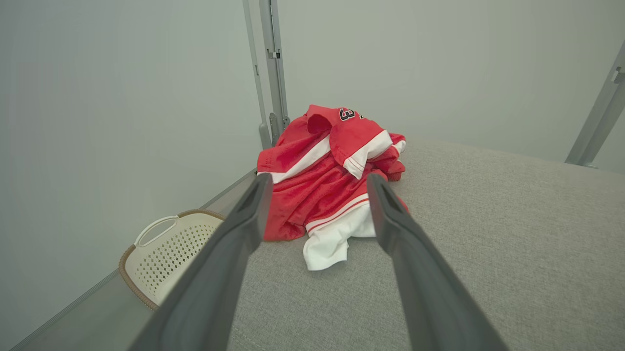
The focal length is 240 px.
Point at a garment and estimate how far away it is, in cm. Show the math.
Position in the image: (335, 147)
Edges: (294, 238), (359, 113)
Apparent span = √((359 − 294)² + (238 − 113)²) = 141 px
Physical span ≈ 19.2 cm
Distance from the camera = focal length × physical span / apparent span = 240 × 19.2 / 141 = 32.7 cm
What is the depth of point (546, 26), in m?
0.544
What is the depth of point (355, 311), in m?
0.229
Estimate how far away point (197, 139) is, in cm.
70.5
